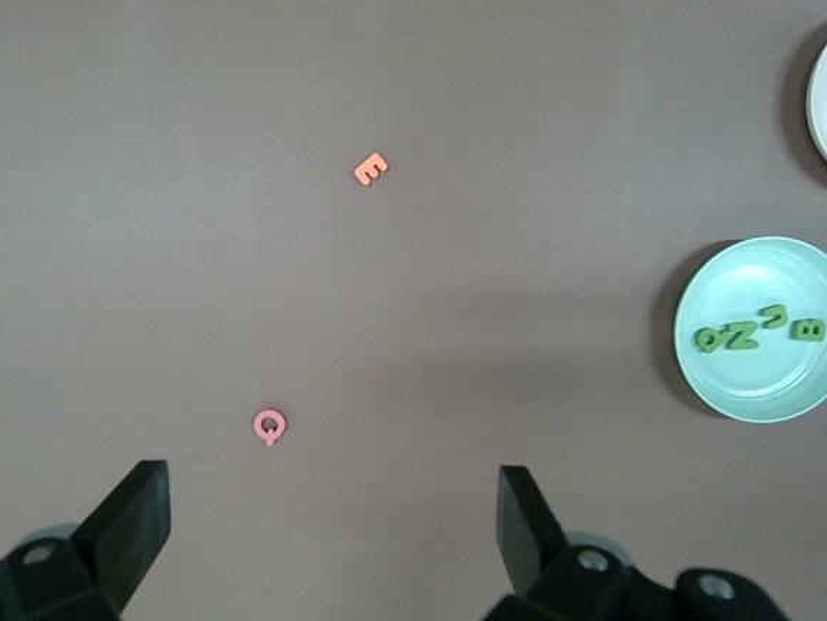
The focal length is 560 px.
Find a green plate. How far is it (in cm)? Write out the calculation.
Location: (764, 374)
Endpoints: (750, 240), (750, 420)
Span in the image = 420 - 240 = 180 px
Actual span ≈ 19.4 cm
Distance = focal length · actual span / span in the image = 560 · 19.4 / 180 = 60.4 cm
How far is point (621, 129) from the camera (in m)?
0.592
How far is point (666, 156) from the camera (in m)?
0.596
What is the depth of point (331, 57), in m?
0.579
